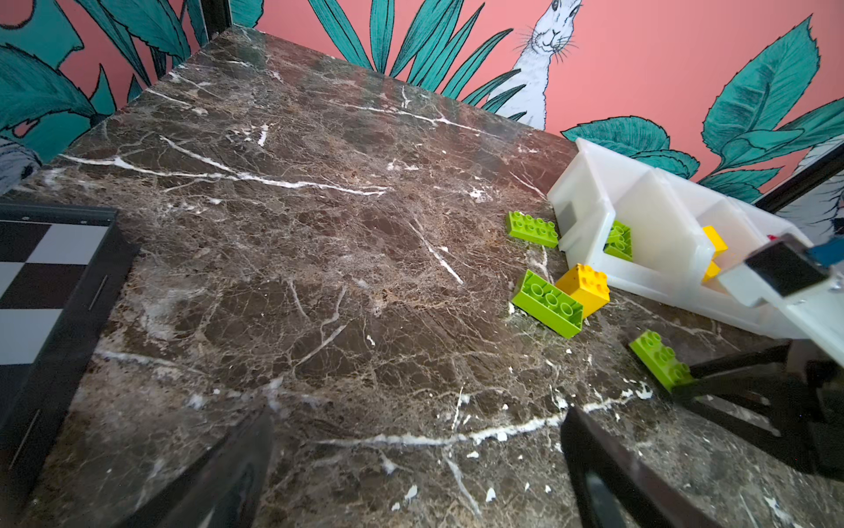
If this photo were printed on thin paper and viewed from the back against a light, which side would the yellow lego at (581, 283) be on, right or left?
left
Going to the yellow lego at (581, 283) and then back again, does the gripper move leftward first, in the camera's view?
no
